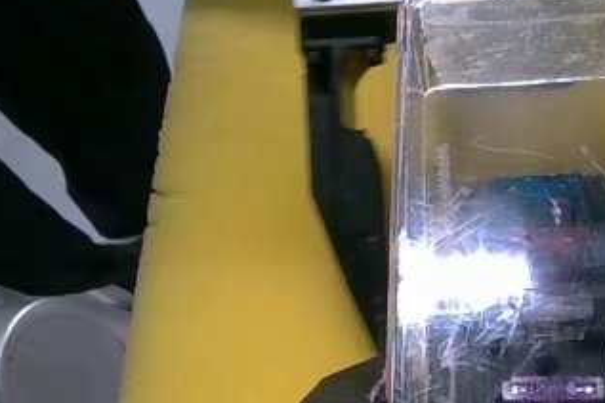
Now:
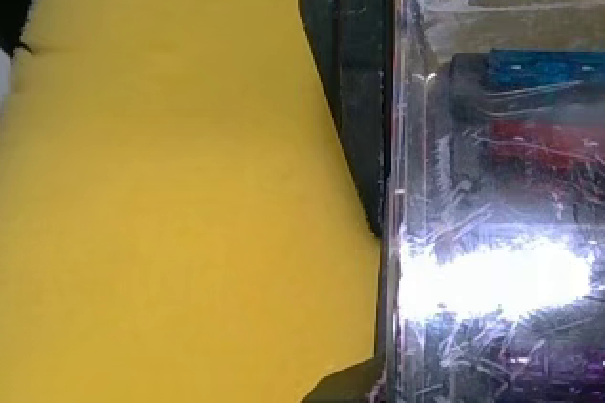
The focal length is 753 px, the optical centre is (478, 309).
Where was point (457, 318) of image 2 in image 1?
moved
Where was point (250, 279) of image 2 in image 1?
[333, 351]
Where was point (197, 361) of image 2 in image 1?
out of view
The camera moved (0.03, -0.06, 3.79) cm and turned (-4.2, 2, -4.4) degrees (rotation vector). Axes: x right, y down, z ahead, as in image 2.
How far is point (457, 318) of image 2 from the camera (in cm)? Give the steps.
Match in image 1: it moved, so can't triangulate
Depth by eye ≈ 9.6 cm
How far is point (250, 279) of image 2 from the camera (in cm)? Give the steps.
Match in image 1: (333, 351)
Lens distortion: small
Without the rotation = (333, 351) rotated by (4.2, -2, 4.4) degrees = (305, 284)
Disparity in x = 305 - 250 = 55 px
Pixels from centre = 305 - 478 = -173 px
Depth = (focal length × move right - pixels from centre × move ahead) / disparity = (753 × 0.03 - (-173) × 3.79) / 55 = (22.59 - (-655.67)) / 55 = 678.26 / 55 = 12.3 cm
